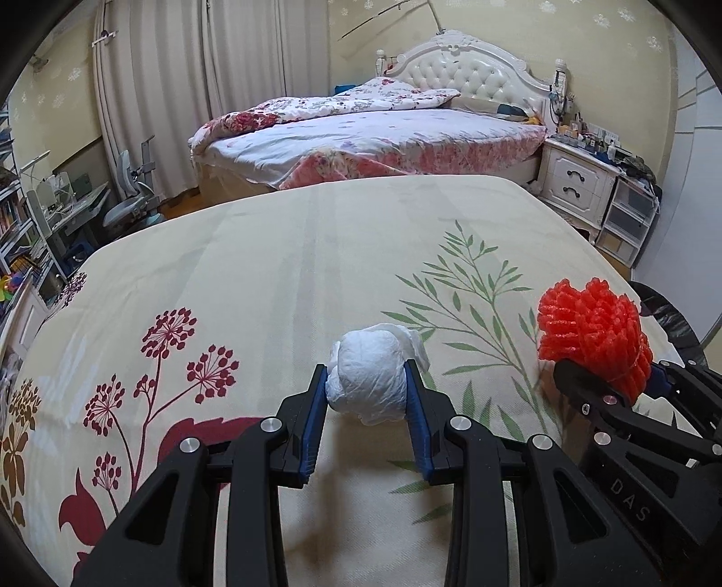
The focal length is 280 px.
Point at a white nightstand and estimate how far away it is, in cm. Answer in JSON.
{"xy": [577, 190], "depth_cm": 125.6}
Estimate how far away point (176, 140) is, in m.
1.786
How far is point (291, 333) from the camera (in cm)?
17.9
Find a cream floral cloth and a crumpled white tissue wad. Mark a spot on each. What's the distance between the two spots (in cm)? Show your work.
Cream floral cloth: at (270, 270), depth ≈ 23.0 cm
Crumpled white tissue wad: at (368, 384), depth ≈ 10.0 cm
Offset across the image ≈ 10.2 cm
Depth offset = 23.0 − 10.0 = 13.0 cm
Total distance = √(offset across the image² + depth offset²) = √(10.2² + 13.0²) = 16.5 cm
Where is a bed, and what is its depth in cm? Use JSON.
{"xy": [374, 135], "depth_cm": 66.6}
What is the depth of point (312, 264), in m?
0.231
